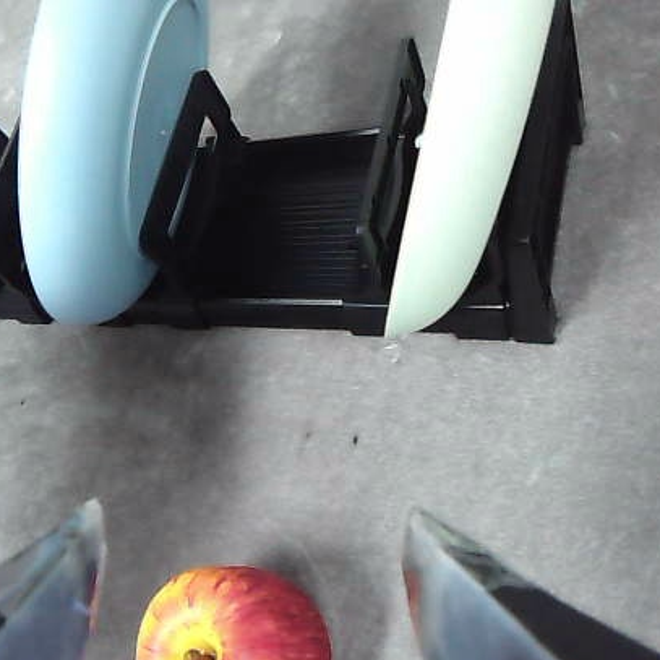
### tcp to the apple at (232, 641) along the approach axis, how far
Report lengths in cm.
Roughly 9.3 centimetres

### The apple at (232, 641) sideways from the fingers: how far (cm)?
0.7 centimetres to the left

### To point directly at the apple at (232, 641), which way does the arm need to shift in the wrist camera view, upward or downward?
Down

